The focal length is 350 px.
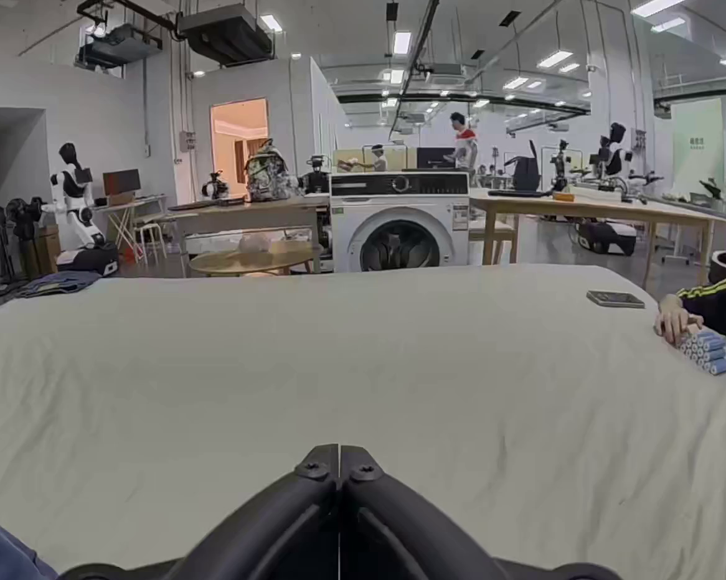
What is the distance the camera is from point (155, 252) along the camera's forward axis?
4.096 m

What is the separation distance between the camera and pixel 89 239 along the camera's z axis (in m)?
3.043

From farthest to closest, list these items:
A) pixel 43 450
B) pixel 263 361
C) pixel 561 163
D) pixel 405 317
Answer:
pixel 561 163, pixel 405 317, pixel 263 361, pixel 43 450

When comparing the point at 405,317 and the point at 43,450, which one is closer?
the point at 43,450

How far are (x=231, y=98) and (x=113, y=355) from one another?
260.70 inches

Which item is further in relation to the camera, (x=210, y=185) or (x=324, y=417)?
(x=210, y=185)

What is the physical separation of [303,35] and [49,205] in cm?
650.7

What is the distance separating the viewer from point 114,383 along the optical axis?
1.515 feet

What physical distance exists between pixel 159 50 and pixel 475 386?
694.6 cm

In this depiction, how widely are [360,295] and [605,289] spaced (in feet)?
2.167

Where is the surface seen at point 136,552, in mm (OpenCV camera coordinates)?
(-199, 237, 214)

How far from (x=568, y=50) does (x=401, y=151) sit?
4.381 m

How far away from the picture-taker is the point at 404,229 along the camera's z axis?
60.36 inches

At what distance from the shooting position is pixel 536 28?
19.303 ft

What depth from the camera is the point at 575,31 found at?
5065mm

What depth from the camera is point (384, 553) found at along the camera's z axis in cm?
7.5

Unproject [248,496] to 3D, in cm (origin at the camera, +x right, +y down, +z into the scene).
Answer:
(-11.1, 20.5, 30.0)

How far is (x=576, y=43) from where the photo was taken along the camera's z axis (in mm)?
5211

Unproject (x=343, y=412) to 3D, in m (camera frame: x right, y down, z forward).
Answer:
(-0.024, 0.155, 0.431)

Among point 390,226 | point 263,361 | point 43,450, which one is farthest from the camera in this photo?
point 390,226

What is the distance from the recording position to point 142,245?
154.96 inches

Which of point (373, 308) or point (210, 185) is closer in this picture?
point (373, 308)

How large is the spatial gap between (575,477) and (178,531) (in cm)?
39.6
